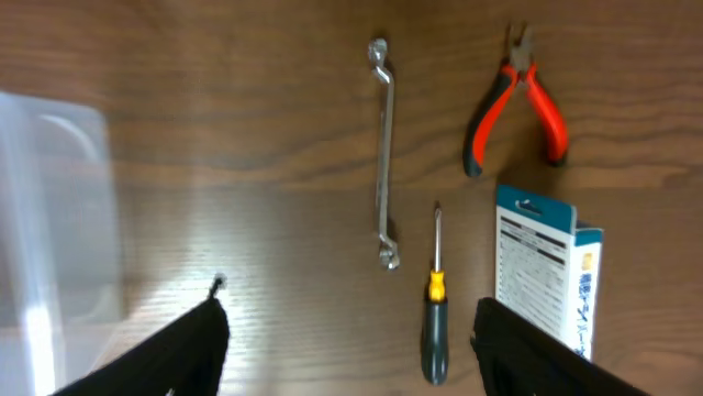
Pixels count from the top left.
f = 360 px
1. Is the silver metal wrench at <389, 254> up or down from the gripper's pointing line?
It's down in the gripper's frame.
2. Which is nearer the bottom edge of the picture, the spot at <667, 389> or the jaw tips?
The spot at <667, 389> is nearer the bottom of the picture than the jaw tips.
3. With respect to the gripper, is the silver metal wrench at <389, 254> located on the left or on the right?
Right, I think.
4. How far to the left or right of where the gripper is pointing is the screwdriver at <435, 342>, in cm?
Should be 6.9 cm to the right.
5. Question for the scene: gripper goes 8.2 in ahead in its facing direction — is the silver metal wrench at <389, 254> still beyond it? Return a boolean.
False
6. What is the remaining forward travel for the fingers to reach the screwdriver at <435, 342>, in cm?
About 14.0 cm along the axis.
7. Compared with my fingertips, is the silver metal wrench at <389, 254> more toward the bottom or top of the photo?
The silver metal wrench at <389, 254> is closer to the top edge than the fingertips.
